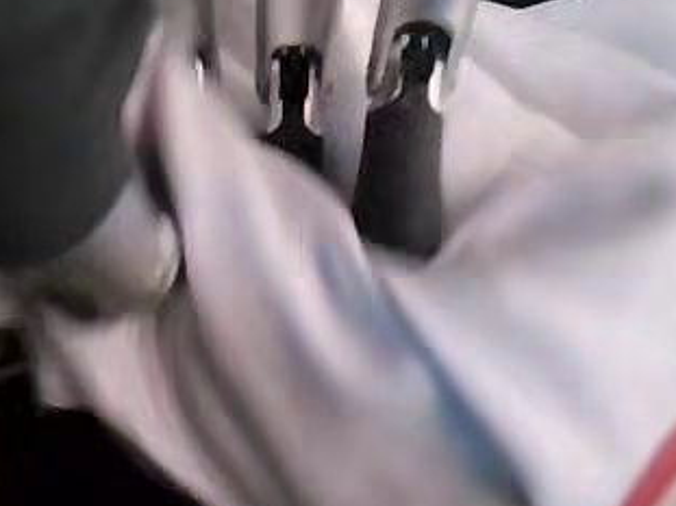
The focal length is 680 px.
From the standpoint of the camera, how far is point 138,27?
72 millimetres

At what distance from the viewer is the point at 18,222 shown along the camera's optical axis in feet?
0.256

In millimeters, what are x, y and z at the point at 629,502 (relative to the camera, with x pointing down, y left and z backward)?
(36, -41, -109)

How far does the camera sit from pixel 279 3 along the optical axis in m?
0.119

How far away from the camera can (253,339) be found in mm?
104

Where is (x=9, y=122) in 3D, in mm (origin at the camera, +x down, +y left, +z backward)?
(-13, 33, -64)

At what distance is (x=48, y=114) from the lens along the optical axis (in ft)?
0.218

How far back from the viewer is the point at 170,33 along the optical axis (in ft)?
0.380

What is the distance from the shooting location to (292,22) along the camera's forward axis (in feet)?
0.398

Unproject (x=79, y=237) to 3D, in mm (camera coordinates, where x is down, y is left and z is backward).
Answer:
(-2, 34, -87)

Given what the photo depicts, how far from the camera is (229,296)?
0.103 m

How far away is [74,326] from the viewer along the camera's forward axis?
0.108 m
